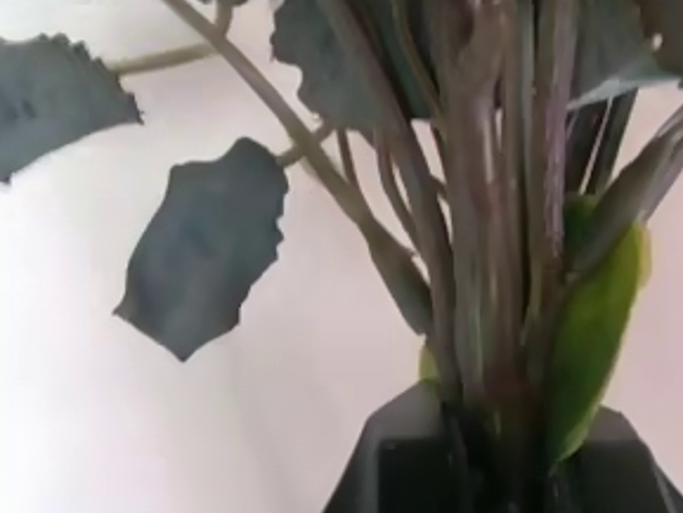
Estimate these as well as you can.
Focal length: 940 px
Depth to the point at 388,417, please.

About 8.3 cm.

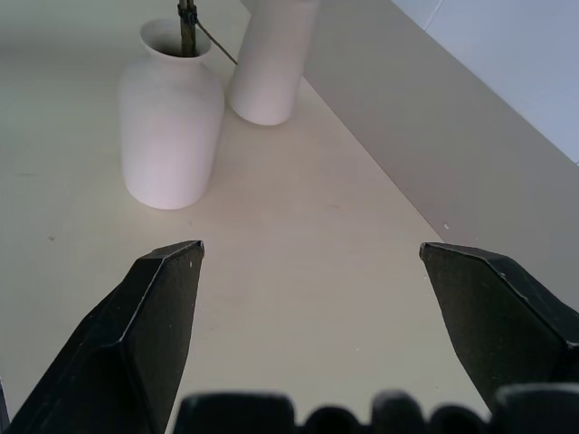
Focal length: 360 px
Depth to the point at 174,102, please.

About 23.7 cm.

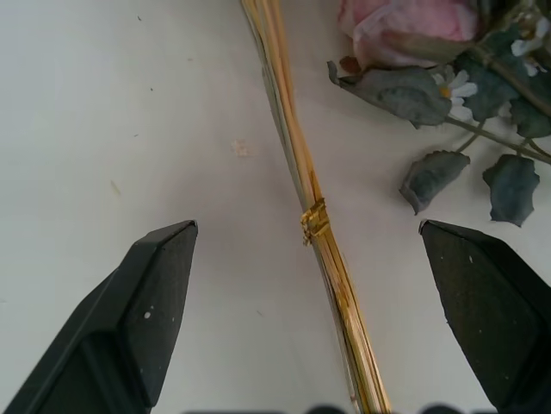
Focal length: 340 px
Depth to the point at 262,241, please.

About 12.7 cm.

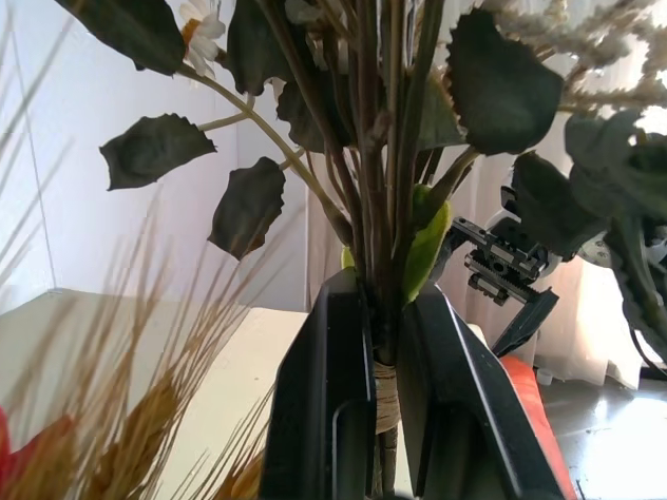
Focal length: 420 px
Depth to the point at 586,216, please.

About 8.8 cm.

